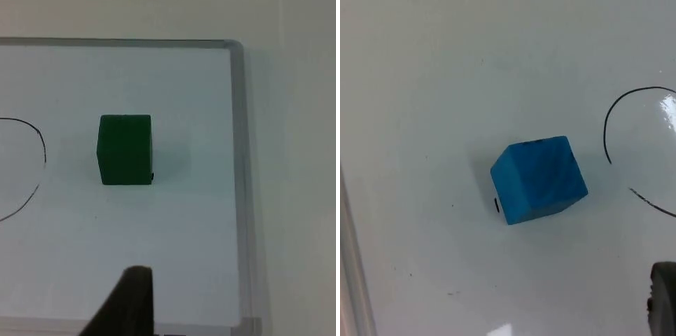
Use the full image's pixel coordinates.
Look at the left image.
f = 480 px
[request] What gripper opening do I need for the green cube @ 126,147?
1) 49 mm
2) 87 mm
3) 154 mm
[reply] 1) 49 mm
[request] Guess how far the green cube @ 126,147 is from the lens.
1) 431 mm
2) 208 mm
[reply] 1) 431 mm
